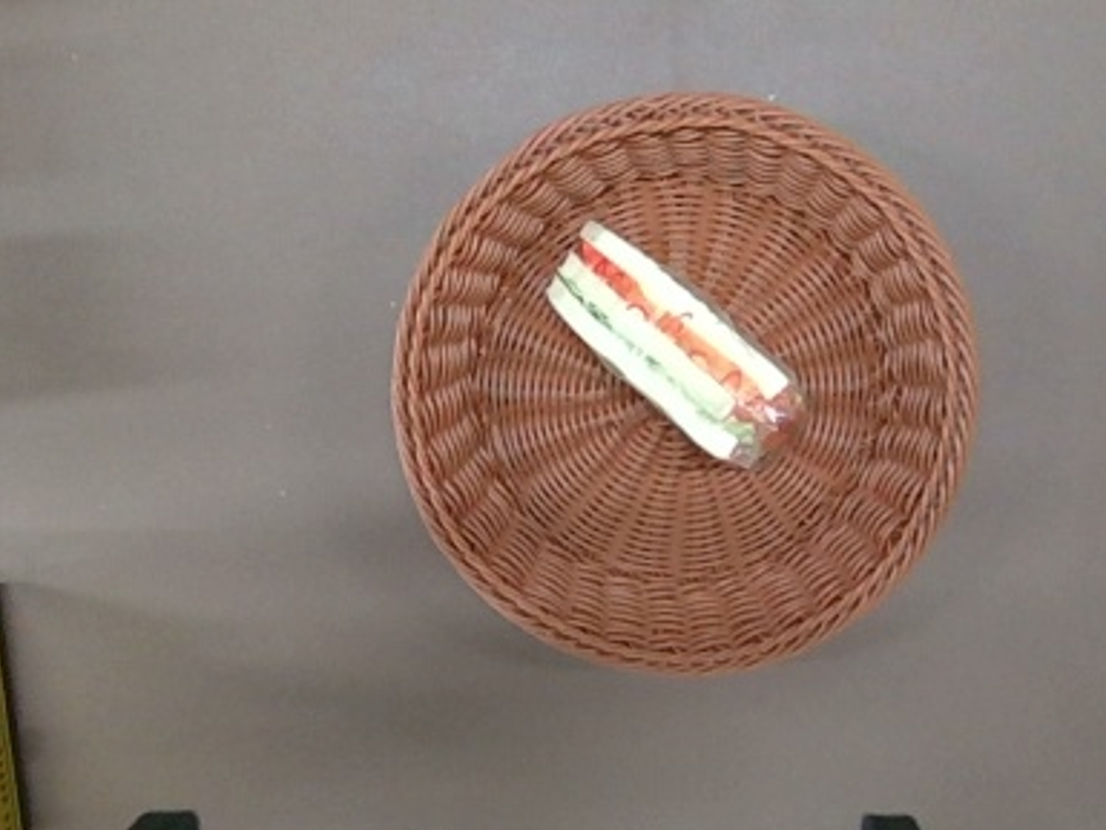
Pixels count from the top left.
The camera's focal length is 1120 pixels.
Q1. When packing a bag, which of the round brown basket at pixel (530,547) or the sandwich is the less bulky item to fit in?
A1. The sandwich

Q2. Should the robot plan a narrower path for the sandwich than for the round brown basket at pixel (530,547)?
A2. Yes

